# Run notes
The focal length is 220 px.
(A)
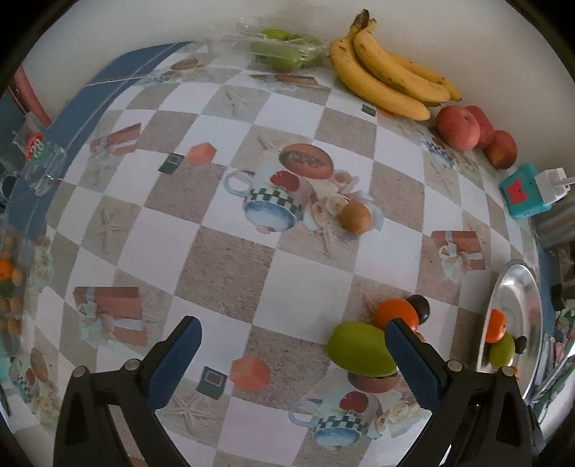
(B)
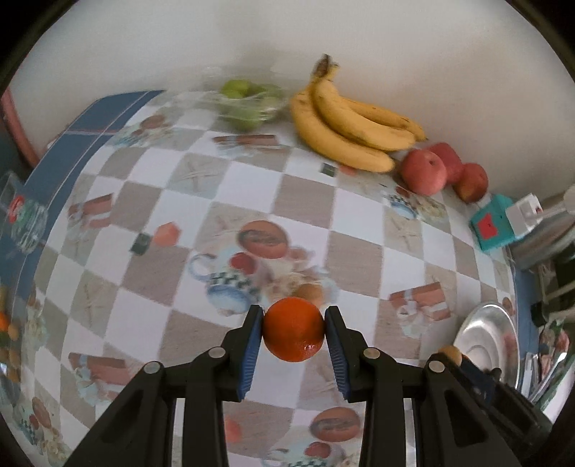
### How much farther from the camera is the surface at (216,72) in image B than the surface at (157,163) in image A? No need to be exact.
10 cm

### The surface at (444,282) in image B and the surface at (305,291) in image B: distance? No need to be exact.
19 cm

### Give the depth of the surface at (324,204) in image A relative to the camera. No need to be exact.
19 cm

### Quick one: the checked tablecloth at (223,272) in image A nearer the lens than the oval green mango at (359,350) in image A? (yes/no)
No

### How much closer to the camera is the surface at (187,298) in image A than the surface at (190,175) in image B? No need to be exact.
8 cm

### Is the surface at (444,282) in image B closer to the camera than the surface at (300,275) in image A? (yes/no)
No

